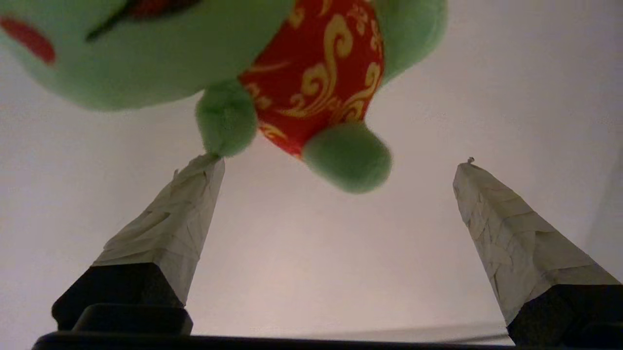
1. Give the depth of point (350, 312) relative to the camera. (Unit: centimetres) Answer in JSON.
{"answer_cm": 30.5}
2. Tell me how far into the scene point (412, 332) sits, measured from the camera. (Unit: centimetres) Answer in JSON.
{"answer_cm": 36.5}
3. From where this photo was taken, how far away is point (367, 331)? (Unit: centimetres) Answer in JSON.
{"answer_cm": 32.5}
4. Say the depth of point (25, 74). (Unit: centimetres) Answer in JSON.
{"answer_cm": 15.3}
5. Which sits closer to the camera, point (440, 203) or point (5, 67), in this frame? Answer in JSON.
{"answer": "point (5, 67)"}
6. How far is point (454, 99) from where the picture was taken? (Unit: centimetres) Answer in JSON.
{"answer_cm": 30.9}
